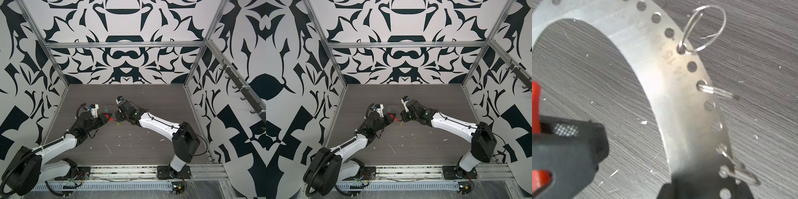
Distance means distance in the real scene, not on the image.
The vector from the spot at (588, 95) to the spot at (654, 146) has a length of 104 mm.
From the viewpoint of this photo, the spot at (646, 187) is 273 mm away.
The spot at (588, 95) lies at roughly 316 mm from the camera.
